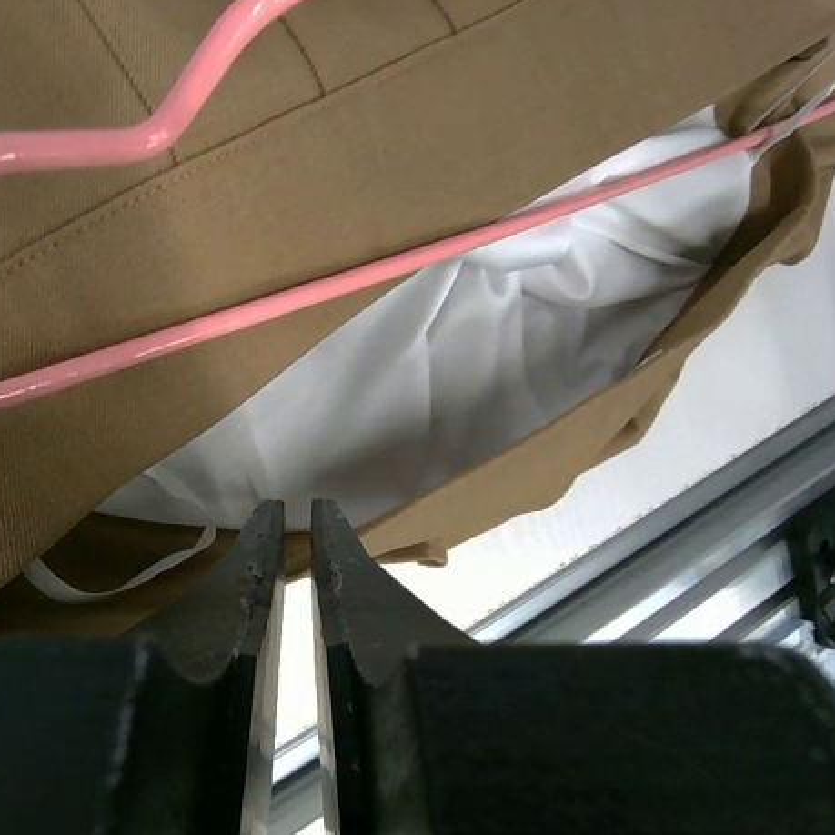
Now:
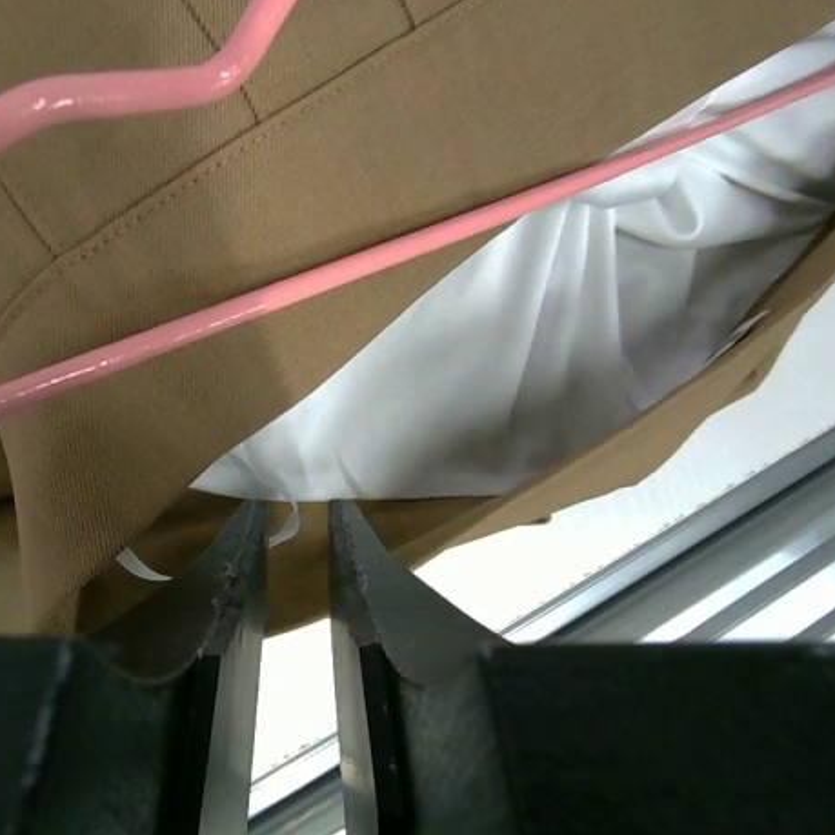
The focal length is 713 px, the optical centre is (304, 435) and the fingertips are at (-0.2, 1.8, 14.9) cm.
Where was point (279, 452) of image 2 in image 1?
[192, 478]
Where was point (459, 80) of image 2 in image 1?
[365, 143]
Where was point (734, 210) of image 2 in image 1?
[621, 271]
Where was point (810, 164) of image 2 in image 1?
[687, 233]
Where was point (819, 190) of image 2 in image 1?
[696, 254]
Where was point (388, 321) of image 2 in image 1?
[293, 359]
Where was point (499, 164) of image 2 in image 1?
[402, 220]
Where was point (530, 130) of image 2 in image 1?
[431, 191]
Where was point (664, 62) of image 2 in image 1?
[548, 141]
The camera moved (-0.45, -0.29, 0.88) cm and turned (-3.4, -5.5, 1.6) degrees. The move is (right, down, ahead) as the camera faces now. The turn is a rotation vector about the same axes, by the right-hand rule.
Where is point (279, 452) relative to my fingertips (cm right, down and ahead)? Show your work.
Same point in image 1: (192, 478)
Lens distortion: small
With the camera's turn undone = (192, 478) rotated by (3.4, 5.5, -1.6) degrees = (262, 438)
Disparity in x = 262 - 279 = -17 px
Pixels from centre = 262 - 304 = -42 px
Depth = (focal length · move right - pixels from centre · move ahead) / disparity = (713 · (-0.45) - (-42) · 0.88) / (-17) = (-320.85 - (-36.96)) / (-17) = -283.89 / (-17) = 16.7 cm
Right of the camera = (x - centre x) · depth / focal length = (279 - 304) · 16.7 / 713 = -0.6 cm
Down from the camera = (y - centre y) · depth / focal length = (452 - 435) · 16.7 / 713 = 0.4 cm
Offset = (right, down, depth) - fingertips = (-0.6, 0.4, 16.7) - (-0.2, 1.8, 14.9) = (-0.4, -1.4, 1.8) cm
Would the fingertips close on that exact spot? no
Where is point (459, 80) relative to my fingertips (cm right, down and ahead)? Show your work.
Same point in image 1: (365, 143)
Lens distortion: small
With the camera's turn undone = (365, 143) rotated by (3.4, 5.5, -1.6) degrees = (428, 86)
Disparity in x = 428 - 459 = -31 px
Pixels from centre = 428 - 304 = 124 px
Depth = (focal length · move right - pixels from centre · move ahead) / disparity = (713 · (-0.45) - 124 · 0.88) / (-31) = (-320.85 - 109.12) / (-31) = -429.97 / (-31) = 13.9 cm
Right of the camera = (x - centre x) · depth / focal length = (459 - 304) · 13.9 / 713 = 3.0 cm
Down from the camera = (y - centre y) · depth / focal length = (80 - 435) · 13.9 / 713 = -6.9 cm
Offset = (right, down, depth) - fingertips = (3.0, -6.9, 13.9) - (-0.2, 1.8, 14.9) = (3.2, -8.7, -1.0) cm
Would the fingertips close on that exact spot? no
